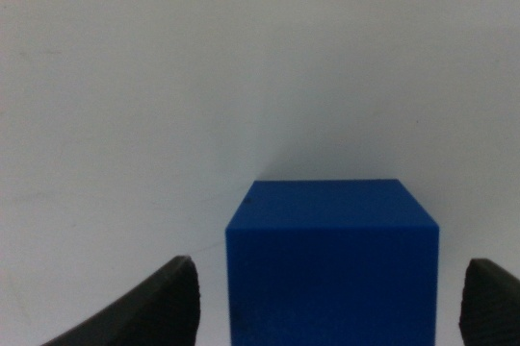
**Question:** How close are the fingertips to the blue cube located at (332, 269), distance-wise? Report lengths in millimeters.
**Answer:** Estimated at 14 mm.

